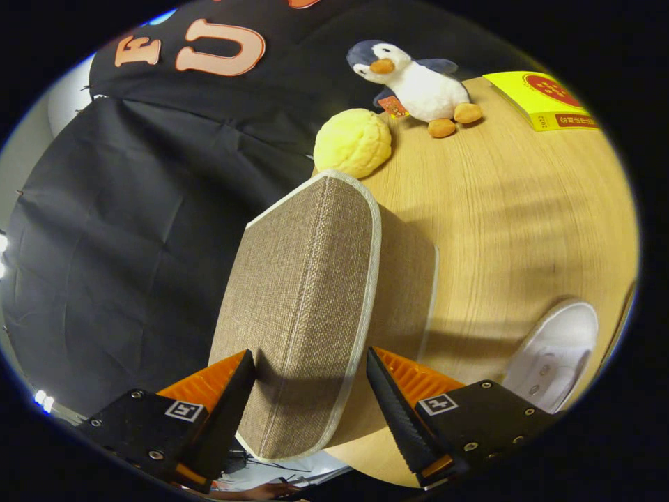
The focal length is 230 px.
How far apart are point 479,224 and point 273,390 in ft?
0.90

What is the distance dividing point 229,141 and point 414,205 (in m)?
0.83

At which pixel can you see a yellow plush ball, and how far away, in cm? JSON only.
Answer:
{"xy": [352, 143], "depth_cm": 34.1}

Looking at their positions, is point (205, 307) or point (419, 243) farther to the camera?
point (205, 307)

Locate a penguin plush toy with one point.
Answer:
(417, 87)

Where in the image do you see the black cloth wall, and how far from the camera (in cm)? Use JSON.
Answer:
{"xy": [132, 244], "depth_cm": 59.0}

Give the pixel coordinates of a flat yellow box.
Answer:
(540, 97)

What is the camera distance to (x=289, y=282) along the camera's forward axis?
0.14 m

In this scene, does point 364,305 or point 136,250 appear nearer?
point 364,305

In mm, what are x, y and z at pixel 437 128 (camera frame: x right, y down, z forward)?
(173, -224, 291)

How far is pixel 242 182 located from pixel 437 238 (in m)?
0.82

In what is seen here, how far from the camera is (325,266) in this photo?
135 mm

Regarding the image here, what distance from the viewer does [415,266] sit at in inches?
8.54

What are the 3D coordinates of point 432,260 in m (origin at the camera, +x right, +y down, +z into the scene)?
(0.113, 0.011, 0.247)

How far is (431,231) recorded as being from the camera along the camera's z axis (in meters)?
0.28

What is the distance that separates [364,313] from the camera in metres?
0.15

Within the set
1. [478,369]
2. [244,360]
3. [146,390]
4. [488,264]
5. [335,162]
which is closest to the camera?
[244,360]

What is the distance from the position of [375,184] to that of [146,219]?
31.05 inches

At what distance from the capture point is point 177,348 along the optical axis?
25.19 inches

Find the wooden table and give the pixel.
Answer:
(515, 224)

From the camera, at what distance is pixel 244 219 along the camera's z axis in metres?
0.85

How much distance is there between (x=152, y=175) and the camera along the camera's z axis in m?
0.64
